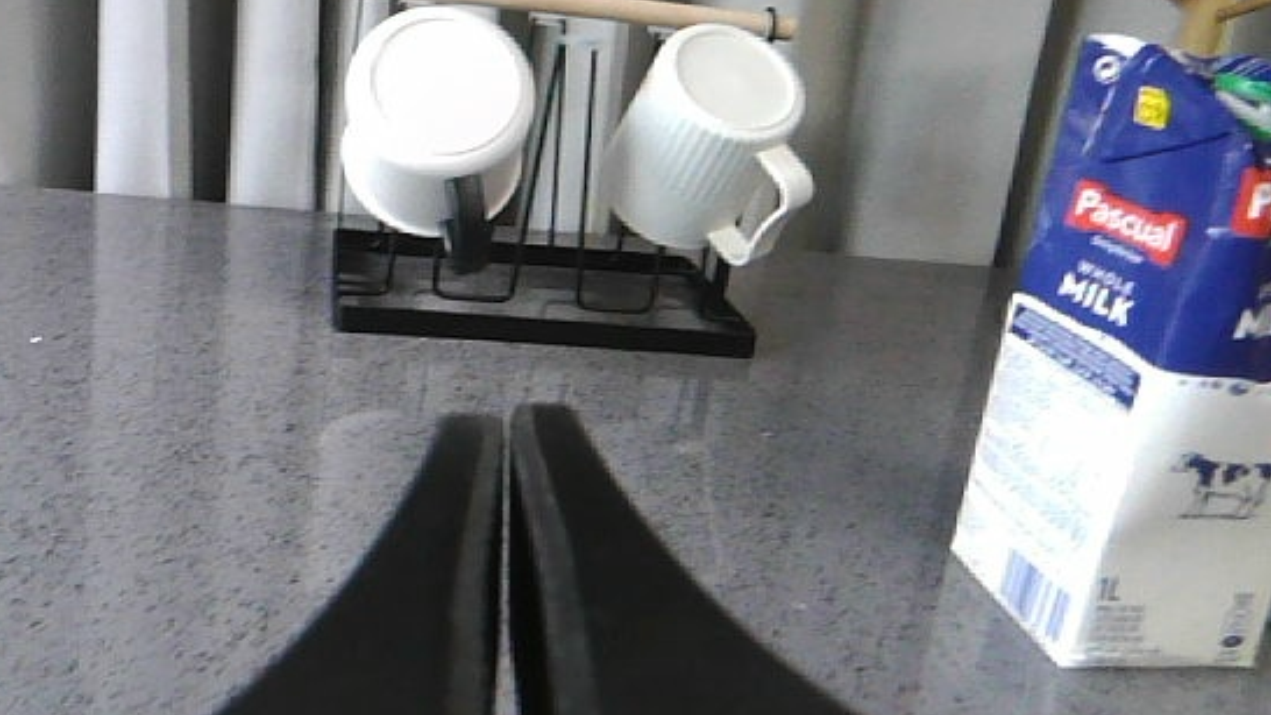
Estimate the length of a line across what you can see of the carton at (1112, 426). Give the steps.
Actual span ≈ 20.4 cm
Endpoints: (1112, 38), (1112, 664)
Span in the image = 664 − 38 = 626 px
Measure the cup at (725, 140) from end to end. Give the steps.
Actual span ≈ 11.4 cm
Endpoints: (669, 245), (776, 48)
Span in the image = √((776 − 669)² + (245 − 48)²) = 224 px
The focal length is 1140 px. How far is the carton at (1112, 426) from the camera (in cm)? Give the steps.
Depth = focal length × actual span ÷ span in the image = 1140 × 20.4 ÷ 626 = 37.2 cm
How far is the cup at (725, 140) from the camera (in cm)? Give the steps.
Depth = focal length × actual span ÷ span in the image = 1140 × 11.4 ÷ 224 = 58.0 cm
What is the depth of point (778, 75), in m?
0.56
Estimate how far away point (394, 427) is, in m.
0.48
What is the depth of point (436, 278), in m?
0.62
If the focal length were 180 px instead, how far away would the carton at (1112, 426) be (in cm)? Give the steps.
Depth = focal length × actual span ÷ span in the image = 180 × 20.4 ÷ 626 = 5.9 cm
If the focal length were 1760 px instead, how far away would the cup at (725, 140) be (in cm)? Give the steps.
Depth = focal length × actual span ÷ span in the image = 1760 × 11.4 ÷ 224 = 89.6 cm
